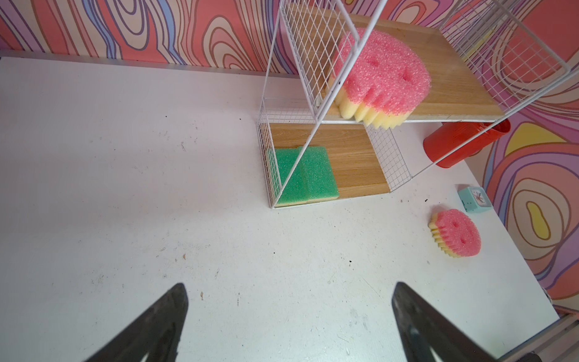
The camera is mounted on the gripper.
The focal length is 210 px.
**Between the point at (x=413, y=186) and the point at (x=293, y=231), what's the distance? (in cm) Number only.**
34.7

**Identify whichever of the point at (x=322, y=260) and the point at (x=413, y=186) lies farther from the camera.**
point at (x=413, y=186)

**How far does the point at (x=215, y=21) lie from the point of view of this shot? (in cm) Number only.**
47.0

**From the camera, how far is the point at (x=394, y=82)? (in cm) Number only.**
19.0

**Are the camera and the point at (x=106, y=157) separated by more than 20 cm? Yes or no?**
yes

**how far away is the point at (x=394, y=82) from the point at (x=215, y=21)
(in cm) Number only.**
46.3

